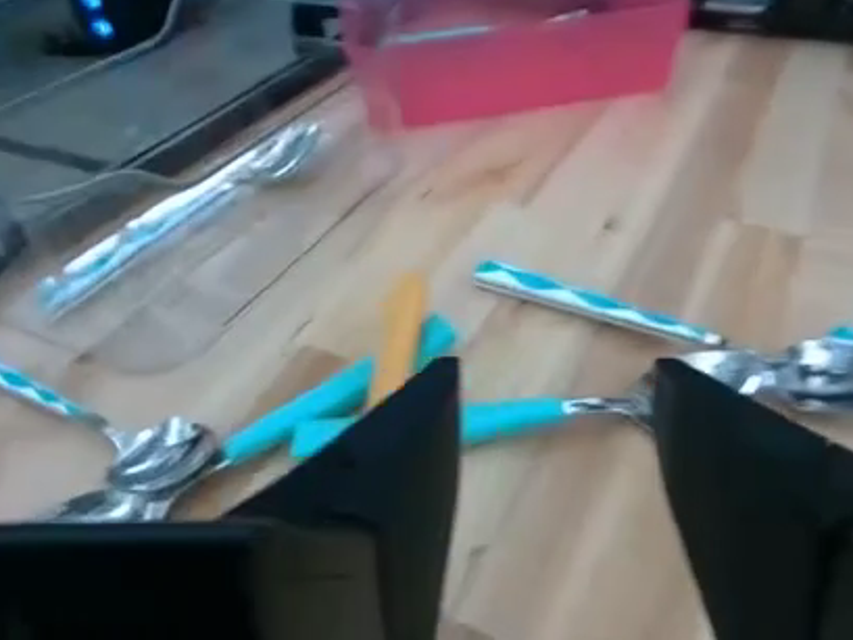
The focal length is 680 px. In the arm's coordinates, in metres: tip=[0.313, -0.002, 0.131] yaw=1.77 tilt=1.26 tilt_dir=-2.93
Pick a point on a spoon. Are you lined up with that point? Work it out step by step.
Spoon: pixel (157, 451)
Going straight down, the gripper lands: below the picture
Offset right in the picture: about -0.151 m
Offset up in the picture: about 0.093 m
Picture right, in the arm's axes = (cos(yaw), sin(yaw)) = (cos(1.77), sin(1.77)) = (-0.198, 0.980)
Picture up, in the arm's axes = (-sin(yaw), cos(yaw)) = (-0.980, -0.198)
Move = offset right * picture right + offset up * picture up = -0.151 * (-0.198, 0.980) + 0.093 * (-0.980, -0.198) = (-0.061, -0.166) m
New position = tip + move = (0.313, -0.002) + (-0.061, -0.166) = (0.252, -0.168) m
Distance to move = sqrt((-0.061)^2 + (-0.166)^2) = 0.177 m
Lined up (within 0.02 m)? 0.177 >= 0.02, so no
